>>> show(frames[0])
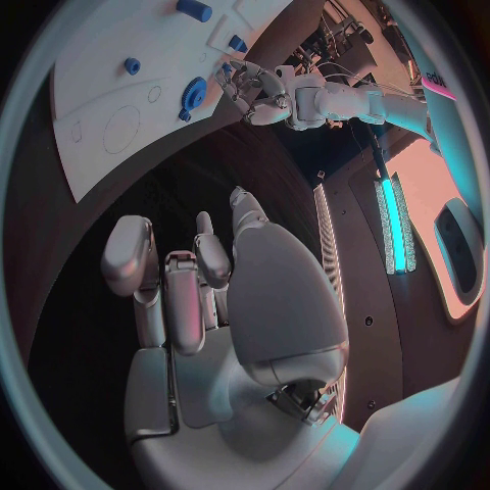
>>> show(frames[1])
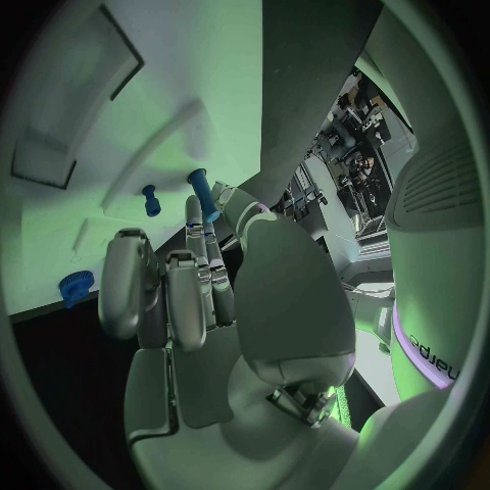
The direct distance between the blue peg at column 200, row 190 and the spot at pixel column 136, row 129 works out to 0.2ft.
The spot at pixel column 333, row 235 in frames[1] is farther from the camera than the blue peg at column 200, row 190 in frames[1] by 8.8ft.
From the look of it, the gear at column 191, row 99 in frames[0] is 0.6ft from the camera.
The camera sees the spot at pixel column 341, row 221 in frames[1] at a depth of 9.0ft.
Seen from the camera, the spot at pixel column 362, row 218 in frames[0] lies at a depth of 5.3ft.
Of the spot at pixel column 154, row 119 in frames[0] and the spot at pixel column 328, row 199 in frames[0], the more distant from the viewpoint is the spot at pixel column 328, row 199 in frames[0].
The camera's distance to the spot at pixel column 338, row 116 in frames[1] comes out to 5.3ft.
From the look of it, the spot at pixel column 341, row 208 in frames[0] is 6.8ft from the camera.
